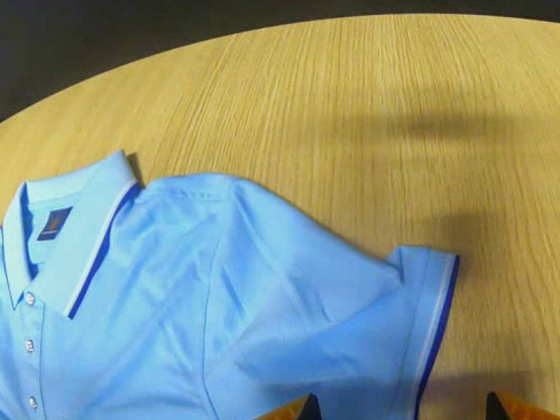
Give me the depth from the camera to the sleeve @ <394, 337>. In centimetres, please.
About 13.9 cm.
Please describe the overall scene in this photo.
A light blue short-sleeved polo shirt lies on a wooden table with a curved edge. The shirt has buttons down the front, and its collar and cuff have white and dark blue trim. The area beyond the table is dark, and orange gripper tips are visible at the bottom edge.
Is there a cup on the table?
No, there is not.
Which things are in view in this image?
A blue polo shirt, a wooden table and the orange tips of a gripper are in view.
